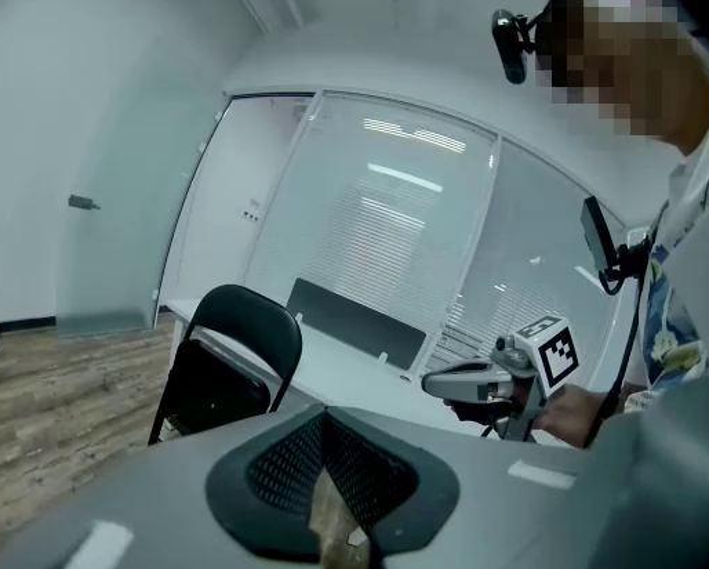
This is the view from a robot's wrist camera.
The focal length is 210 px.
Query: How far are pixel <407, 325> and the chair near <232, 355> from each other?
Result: about 86.6 centimetres
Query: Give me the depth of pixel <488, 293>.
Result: about 110.6 centimetres
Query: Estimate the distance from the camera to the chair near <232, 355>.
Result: about 63.6 centimetres
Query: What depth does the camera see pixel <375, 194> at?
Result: about 118.9 centimetres
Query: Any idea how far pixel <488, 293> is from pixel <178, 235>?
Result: about 267.1 centimetres
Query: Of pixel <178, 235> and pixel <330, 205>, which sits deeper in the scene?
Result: pixel <178, 235>
